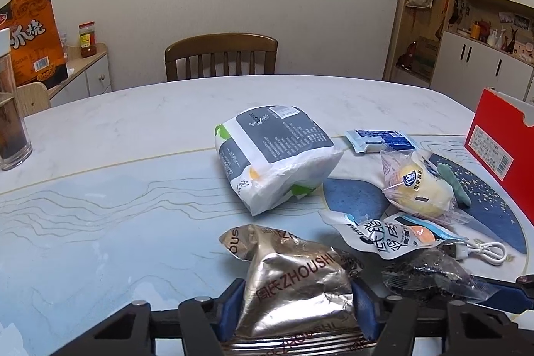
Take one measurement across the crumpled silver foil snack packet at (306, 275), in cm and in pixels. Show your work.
Physical span ≈ 6.0 cm
Edge pixels: (245, 282), (361, 269)
Span in pixels = √((361 - 245)² + (282 - 269)²) = 117 px
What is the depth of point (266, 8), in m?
0.947
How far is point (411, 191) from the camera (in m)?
0.229
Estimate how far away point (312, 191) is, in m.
0.270
